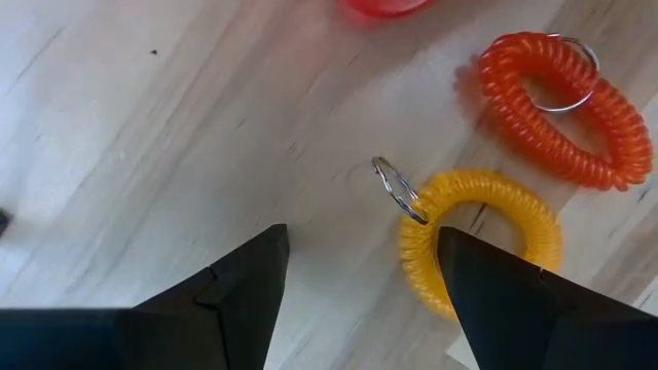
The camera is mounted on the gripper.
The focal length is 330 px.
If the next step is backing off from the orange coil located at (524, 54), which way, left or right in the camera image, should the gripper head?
left
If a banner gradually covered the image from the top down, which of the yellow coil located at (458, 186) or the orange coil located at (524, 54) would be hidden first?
the orange coil
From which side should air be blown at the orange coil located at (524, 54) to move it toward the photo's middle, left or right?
right
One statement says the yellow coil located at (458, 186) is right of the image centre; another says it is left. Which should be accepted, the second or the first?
the first
